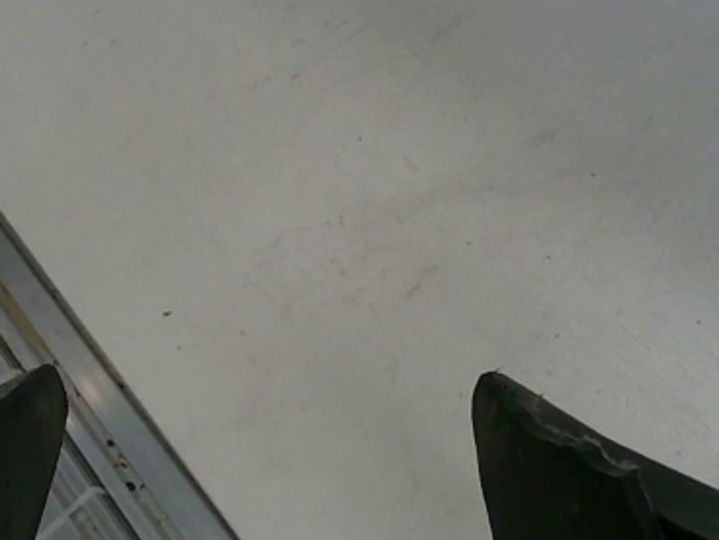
For the point at (14,494) versus the point at (59,153), closer to the camera is the point at (14,494).
The distance between the lens and the point at (8,456) is 0.12 m.
Along the camera's viewing axis, the point at (518,118) is 0.46 m out.
Of the point at (587,503) and the point at (512,192), the one sitting further away is the point at (512,192).
From the lens, the point at (303,284) is about 0.44 m away.
Measured point to point, the point at (59,153) and the point at (8,456) are 0.43 m apart.
The actual distance between the point at (518,118) and the point at (303,284) is close to 0.16 m.
